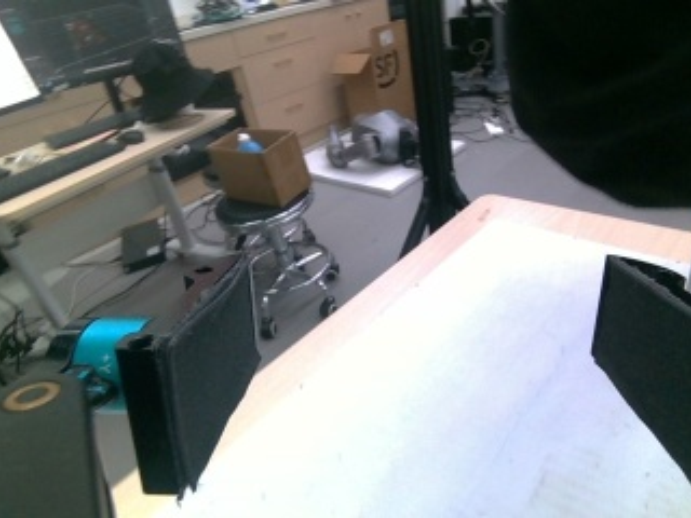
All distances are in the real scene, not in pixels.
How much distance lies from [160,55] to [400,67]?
6.534 feet

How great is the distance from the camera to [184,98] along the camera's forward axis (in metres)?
1.548

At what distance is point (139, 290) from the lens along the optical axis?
201.4 centimetres

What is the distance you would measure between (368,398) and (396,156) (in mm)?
2229

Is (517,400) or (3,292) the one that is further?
(3,292)

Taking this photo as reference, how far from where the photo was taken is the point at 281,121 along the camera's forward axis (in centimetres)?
306.3

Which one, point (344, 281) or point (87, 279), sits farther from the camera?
point (87, 279)

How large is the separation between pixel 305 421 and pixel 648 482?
0.295 meters

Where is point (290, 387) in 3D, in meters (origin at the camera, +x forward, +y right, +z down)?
(0.499, -0.057, 0.135)

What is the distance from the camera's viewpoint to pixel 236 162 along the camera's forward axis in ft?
4.658

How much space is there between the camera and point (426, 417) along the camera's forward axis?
1.418ft

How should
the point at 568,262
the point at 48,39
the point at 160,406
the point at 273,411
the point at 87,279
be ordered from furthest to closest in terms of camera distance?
1. the point at 87,279
2. the point at 48,39
3. the point at 568,262
4. the point at 273,411
5. the point at 160,406

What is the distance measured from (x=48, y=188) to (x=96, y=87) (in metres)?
1.295

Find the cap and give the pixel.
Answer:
(676, 98)

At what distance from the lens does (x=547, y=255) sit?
605 mm

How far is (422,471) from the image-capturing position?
387 millimetres

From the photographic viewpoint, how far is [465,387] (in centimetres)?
45.2

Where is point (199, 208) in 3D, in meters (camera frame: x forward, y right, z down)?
(2.661, -0.802, -0.281)
